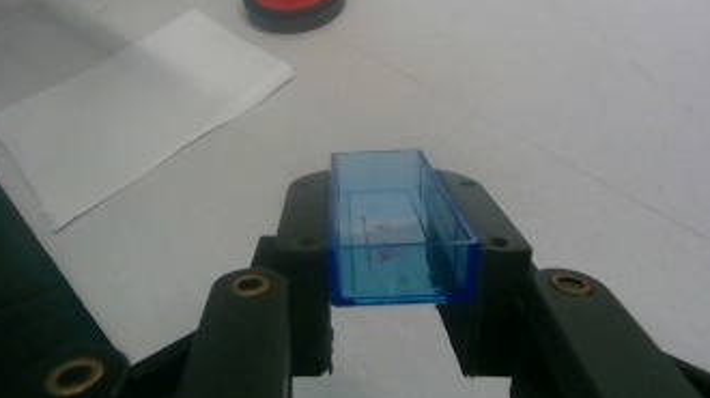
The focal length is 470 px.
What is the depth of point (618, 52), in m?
0.26
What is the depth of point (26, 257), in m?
0.23
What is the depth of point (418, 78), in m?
0.27
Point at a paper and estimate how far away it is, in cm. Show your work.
Pixel: (100, 125)
Edge pixels: (23, 174), (238, 39)
Size in pixels = sqrt((238 - 23)**2 + (174 - 39)**2) = 254 px
Actual size ~ 14.7 cm
Depth = focal length * actual size / size in pixels = 470 * 14.7 / 254 = 27.2 cm
